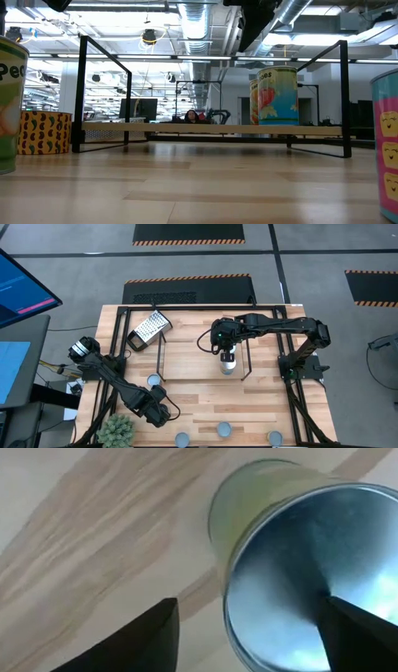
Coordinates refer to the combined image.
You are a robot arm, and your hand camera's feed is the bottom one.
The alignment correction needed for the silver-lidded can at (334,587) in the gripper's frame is 2.7 cm to the right and 0.6 cm up.
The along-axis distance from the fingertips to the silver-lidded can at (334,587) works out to 0.5 cm.
